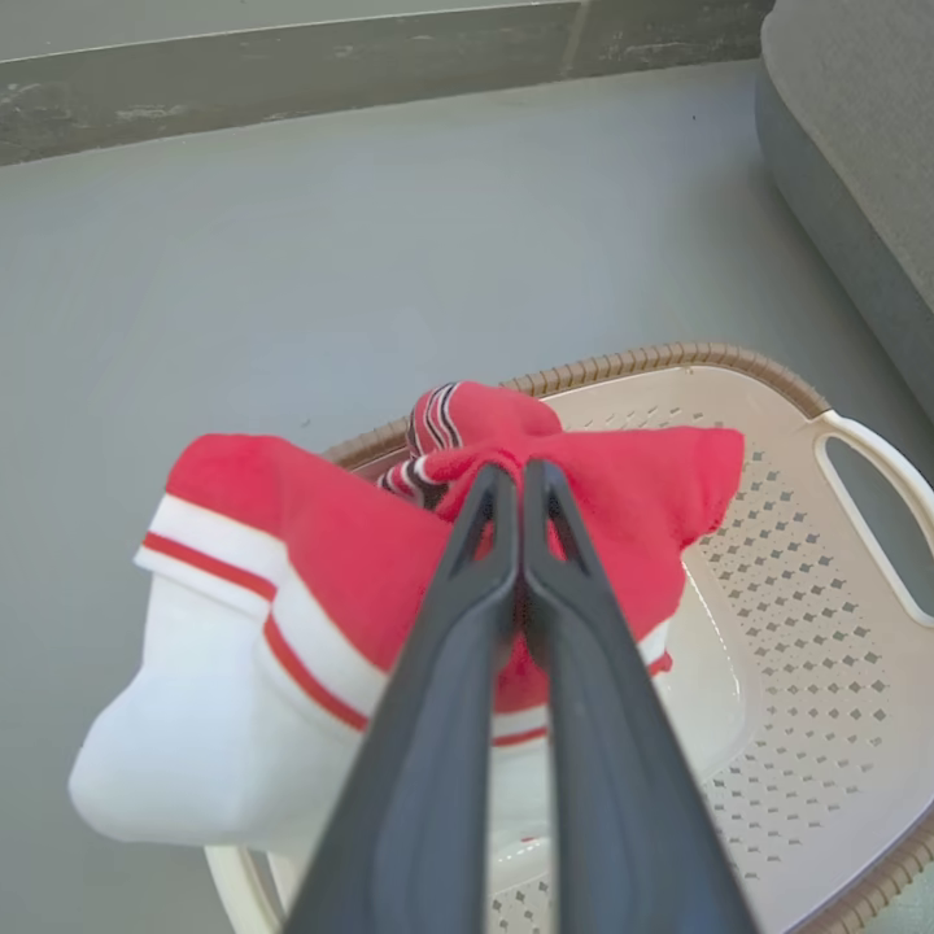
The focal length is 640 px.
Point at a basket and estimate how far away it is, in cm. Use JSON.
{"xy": [824, 692], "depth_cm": 31.7}
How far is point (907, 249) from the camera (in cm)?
37.5
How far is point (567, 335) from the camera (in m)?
0.45
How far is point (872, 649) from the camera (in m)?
0.29
